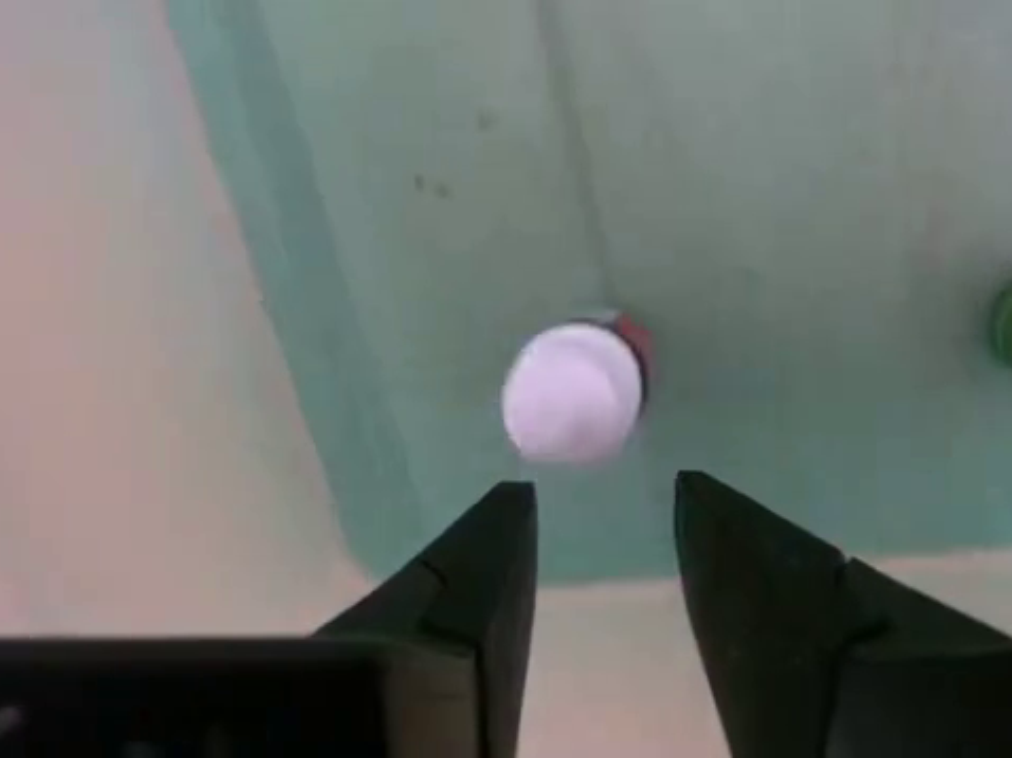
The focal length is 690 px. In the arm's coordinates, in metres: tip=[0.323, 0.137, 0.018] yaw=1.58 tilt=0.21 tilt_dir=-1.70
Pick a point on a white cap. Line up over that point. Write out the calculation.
White cap: at (572, 384)
Spot straight below the gripper: (618, 455)
Offset right in the image ≈ -0.002 m
Offset up in the image ≈ 0.026 m
Image right, in the arm's axes = (cos(yaw), sin(yaw)) = (cos(1.58), sin(1.58)) = (-0.009, 1.000)
Image up, in the arm's axes = (-sin(yaw), cos(yaw)) = (-1.000, -0.009)
Move = offset right × image right + offset up × image up = -0.002 × (-0.009, 1.000) + 0.026 × (-1.000, -0.009) = (-0.026, -0.002) m
Goal = tip + move = (0.323, 0.137) + (-0.026, -0.002) = (0.297, 0.135) m
Distance to move = √((-0.026)² + (-0.002)²) = 0.026 m
Lined up before moving (within 0.02 m)? 0.026 ≥ 0.02, so no
